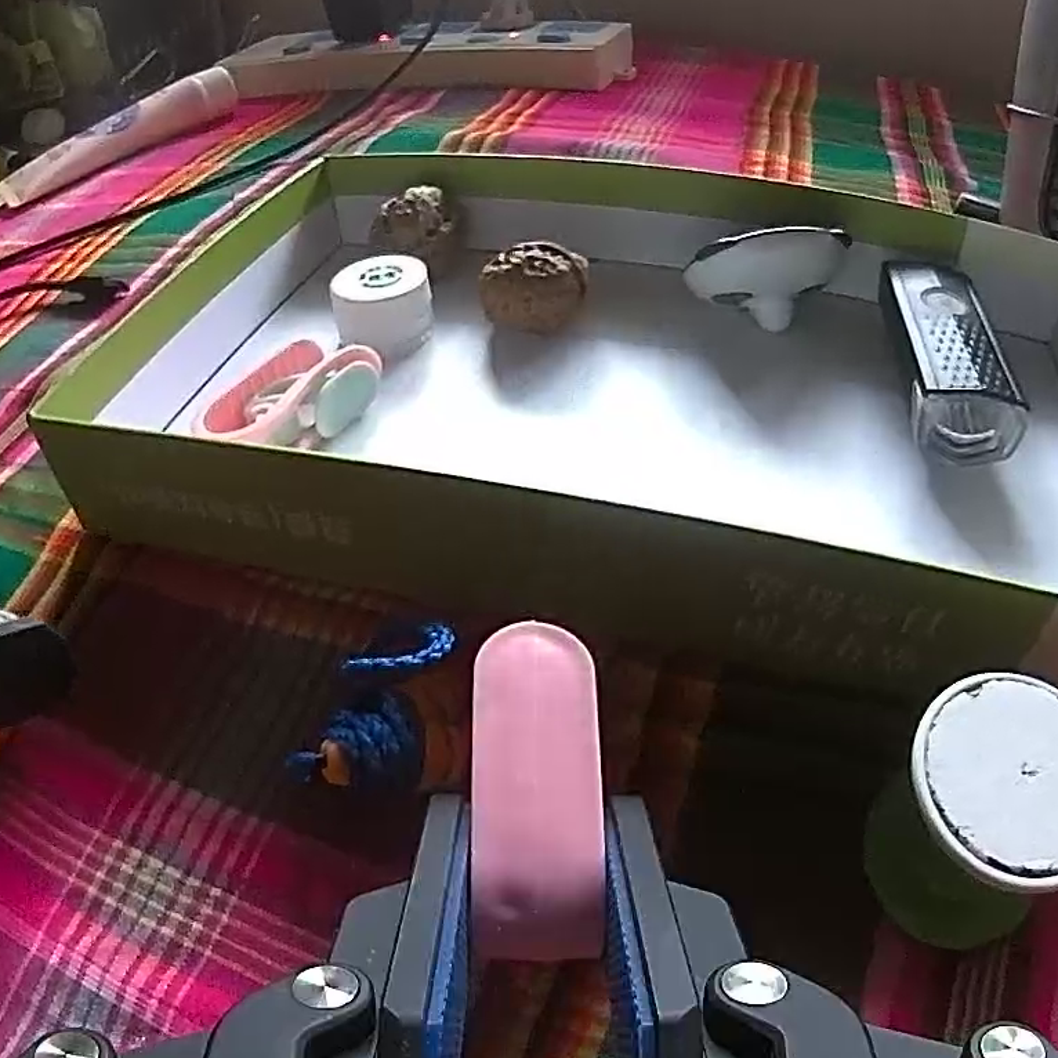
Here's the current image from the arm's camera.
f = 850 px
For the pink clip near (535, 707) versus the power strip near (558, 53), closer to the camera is the pink clip.
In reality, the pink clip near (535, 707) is 1.8 cm wide.
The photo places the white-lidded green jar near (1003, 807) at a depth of 9.8 cm.
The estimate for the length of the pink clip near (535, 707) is 4.8 cm.
